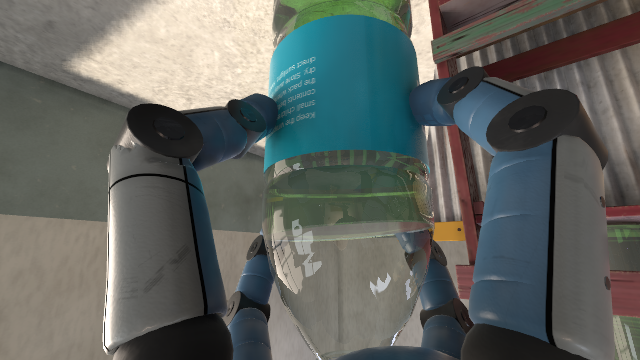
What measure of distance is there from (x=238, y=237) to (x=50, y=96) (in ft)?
4.839

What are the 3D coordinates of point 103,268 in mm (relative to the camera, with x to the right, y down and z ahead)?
(-1249, 511, 1482)

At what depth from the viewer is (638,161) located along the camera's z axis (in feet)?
1.560

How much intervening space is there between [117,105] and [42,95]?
1.090ft

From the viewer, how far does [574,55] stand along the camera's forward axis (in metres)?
0.497

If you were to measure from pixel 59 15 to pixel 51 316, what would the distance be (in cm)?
140.8

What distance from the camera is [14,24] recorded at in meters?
1.075

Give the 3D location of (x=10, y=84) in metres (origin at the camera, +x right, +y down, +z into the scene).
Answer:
(-1.569, -0.484, 1.302)

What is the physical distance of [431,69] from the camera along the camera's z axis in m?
1.317

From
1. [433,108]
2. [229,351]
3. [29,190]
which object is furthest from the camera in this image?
[29,190]

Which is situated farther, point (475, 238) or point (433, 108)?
point (475, 238)

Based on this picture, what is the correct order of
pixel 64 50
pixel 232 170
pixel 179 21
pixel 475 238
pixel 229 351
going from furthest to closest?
pixel 232 170, pixel 64 50, pixel 179 21, pixel 475 238, pixel 229 351

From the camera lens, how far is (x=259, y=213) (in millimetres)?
2442

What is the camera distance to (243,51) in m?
1.210

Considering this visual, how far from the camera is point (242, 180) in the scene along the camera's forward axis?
2.344m

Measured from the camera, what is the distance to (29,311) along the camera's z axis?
124.0 cm

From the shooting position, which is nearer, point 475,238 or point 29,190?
point 475,238

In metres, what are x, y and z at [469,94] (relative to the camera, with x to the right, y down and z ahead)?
(0.046, -0.026, 0.078)

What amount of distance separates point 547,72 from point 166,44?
4.605 ft

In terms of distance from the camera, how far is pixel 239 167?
234.0 cm

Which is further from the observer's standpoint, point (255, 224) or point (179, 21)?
point (255, 224)

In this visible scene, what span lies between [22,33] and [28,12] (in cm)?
17.4

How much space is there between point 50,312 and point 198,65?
145.2 centimetres
